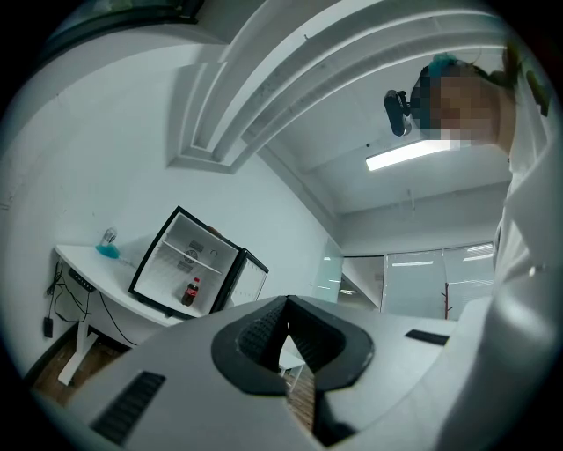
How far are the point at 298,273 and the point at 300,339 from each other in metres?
1.766

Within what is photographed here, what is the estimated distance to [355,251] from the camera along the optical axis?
8.745 feet

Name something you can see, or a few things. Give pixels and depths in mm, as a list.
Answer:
- fridge (189,264): 700 mm

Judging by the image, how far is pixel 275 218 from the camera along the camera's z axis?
5.405ft

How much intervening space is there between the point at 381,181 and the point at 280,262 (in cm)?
236.8

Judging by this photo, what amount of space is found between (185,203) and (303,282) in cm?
168.9

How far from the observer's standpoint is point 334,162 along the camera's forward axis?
7.187 ft

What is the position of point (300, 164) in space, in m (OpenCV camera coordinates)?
(0.310, -1.172, 2.315)

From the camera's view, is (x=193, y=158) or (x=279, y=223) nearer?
(x=193, y=158)

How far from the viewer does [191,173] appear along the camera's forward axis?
3.417ft

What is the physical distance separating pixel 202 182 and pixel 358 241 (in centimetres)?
301.7

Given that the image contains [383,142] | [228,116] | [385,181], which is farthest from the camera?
[385,181]

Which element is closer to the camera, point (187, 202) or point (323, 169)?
point (187, 202)

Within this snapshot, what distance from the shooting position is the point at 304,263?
1.878 metres

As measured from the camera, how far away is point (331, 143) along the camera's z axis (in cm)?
178.2

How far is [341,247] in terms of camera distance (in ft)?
9.540

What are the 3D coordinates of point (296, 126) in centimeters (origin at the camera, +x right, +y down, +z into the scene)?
(19.0, -156.4, 176.0)

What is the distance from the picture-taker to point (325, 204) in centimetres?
279.4
